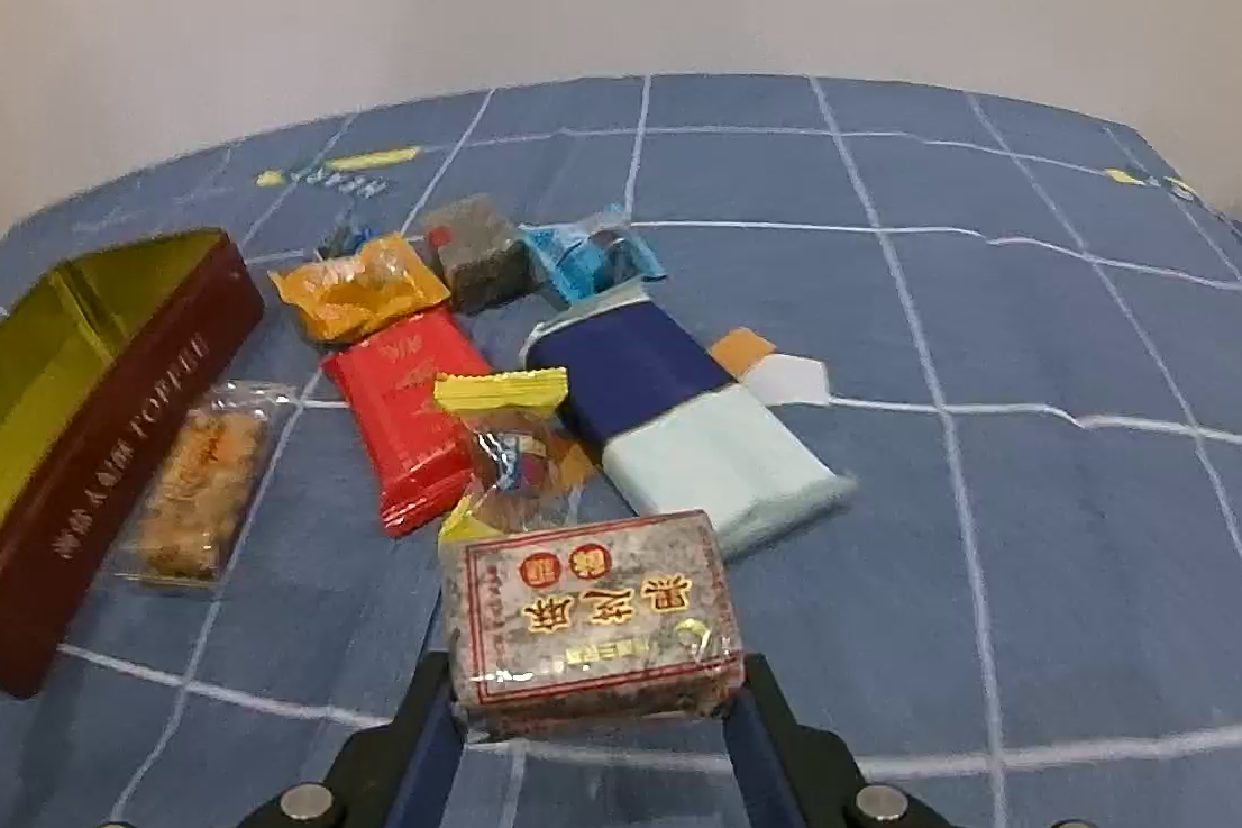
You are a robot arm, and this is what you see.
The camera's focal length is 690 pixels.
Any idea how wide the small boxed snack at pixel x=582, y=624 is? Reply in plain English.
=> The small boxed snack at pixel x=582, y=624 has a width of 33mm.
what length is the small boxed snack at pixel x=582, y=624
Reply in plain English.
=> Measured end to end, the small boxed snack at pixel x=582, y=624 is approximately 47mm.
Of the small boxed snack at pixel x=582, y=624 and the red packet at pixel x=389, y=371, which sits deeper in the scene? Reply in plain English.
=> Between the small boxed snack at pixel x=582, y=624 and the red packet at pixel x=389, y=371, the object deeper in the scene is the red packet.
